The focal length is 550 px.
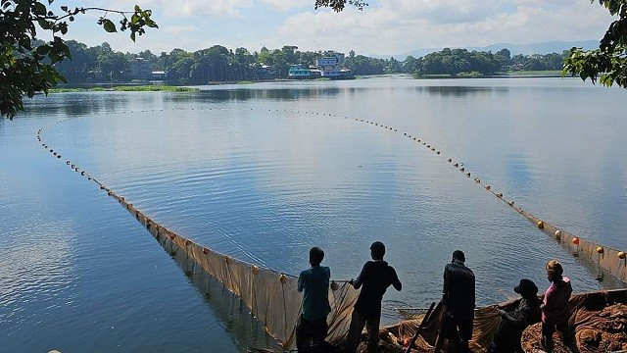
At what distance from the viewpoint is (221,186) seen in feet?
104

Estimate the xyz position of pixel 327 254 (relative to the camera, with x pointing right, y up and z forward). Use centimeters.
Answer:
(53, -290, 2044)

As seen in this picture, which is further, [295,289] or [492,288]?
[492,288]

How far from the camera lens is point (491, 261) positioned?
19.6 meters

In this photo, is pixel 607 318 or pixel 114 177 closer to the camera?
pixel 607 318

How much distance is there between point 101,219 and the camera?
25641 mm

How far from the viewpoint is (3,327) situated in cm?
1526

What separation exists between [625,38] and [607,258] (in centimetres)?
1249

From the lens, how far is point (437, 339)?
9500 mm

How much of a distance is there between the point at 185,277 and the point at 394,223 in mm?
9754

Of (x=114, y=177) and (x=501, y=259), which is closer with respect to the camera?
(x=501, y=259)

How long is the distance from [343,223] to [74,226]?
12.0 metres

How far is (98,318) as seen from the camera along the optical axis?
15.8m

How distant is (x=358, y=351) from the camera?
9.73 m

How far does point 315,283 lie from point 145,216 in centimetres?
1806

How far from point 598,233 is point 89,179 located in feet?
93.0

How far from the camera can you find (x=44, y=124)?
6494 centimetres

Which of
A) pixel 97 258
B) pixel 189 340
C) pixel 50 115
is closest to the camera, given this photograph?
pixel 189 340

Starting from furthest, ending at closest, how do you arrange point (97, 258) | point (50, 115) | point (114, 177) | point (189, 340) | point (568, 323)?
1. point (50, 115)
2. point (114, 177)
3. point (97, 258)
4. point (189, 340)
5. point (568, 323)

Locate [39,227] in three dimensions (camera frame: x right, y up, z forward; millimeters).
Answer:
(-12168, -2286, 24422)

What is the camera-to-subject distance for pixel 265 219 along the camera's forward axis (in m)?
25.0

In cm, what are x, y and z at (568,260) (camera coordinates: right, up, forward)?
(915, -300, 1970)

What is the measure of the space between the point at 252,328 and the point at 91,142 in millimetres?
41383
